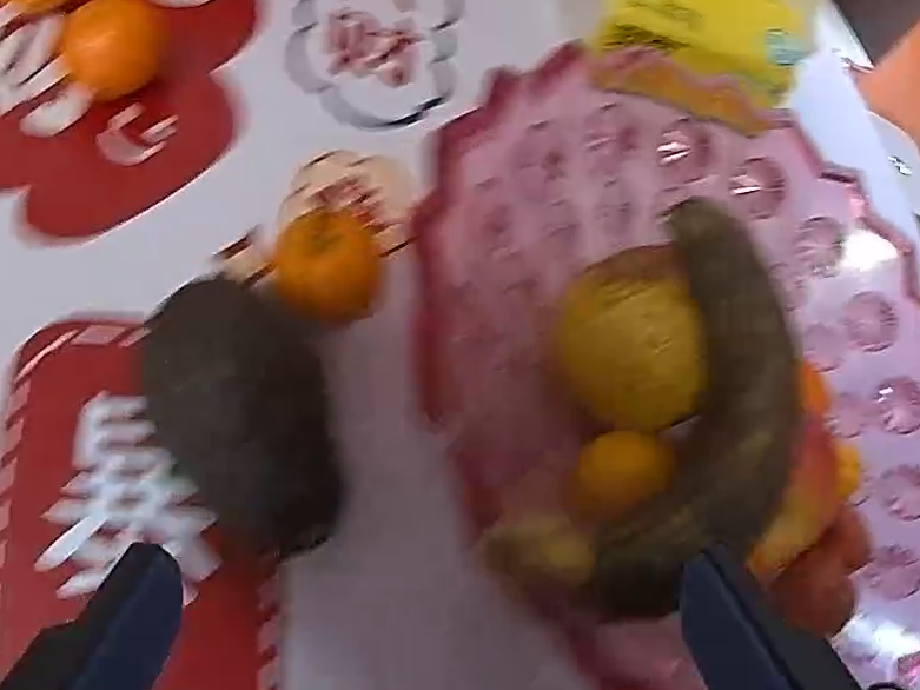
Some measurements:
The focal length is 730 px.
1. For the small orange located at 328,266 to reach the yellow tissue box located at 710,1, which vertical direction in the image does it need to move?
Up
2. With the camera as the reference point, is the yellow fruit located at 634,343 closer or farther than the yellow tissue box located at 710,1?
Closer
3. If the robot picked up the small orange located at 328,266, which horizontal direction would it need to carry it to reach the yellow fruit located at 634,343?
Right
